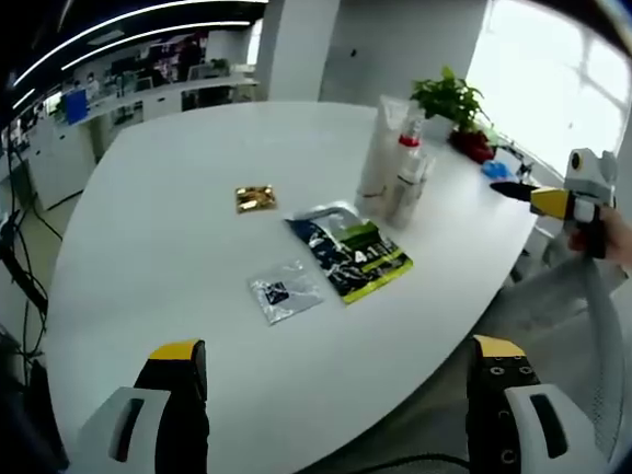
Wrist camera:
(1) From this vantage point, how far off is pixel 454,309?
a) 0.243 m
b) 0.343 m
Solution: a) 0.243 m
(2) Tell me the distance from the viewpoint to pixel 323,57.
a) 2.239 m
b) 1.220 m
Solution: a) 2.239 m
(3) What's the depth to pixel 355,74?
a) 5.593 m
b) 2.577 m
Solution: b) 2.577 m
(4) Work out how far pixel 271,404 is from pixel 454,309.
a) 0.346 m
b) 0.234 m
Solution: b) 0.234 m
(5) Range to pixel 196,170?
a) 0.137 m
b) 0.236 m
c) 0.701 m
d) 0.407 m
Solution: d) 0.407 m
